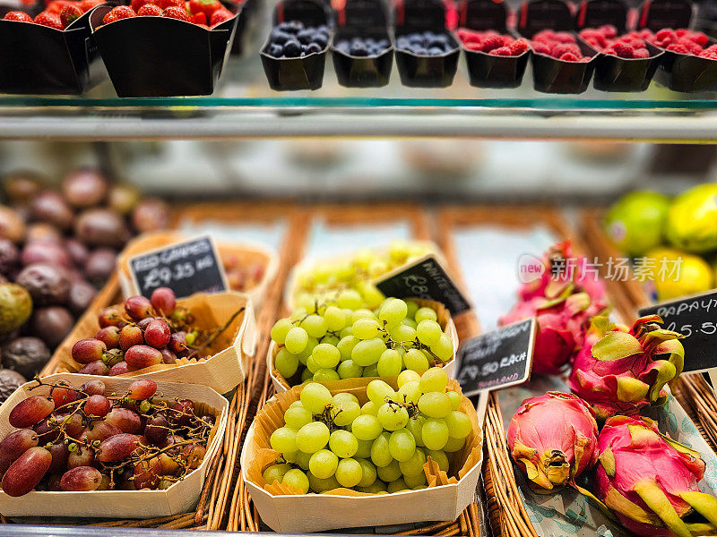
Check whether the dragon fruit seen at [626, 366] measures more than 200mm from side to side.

no

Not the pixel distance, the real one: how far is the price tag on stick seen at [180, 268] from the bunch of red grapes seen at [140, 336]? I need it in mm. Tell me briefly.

Just about 157mm.

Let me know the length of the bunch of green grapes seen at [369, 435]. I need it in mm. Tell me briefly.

Approximately 178mm.

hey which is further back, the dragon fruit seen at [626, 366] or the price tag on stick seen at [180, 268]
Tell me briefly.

The price tag on stick is the farther one.

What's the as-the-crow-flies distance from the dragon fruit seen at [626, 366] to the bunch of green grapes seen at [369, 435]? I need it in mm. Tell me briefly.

Around 257mm.

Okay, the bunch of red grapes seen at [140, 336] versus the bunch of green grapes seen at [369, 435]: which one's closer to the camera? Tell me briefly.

Looks like the bunch of green grapes.

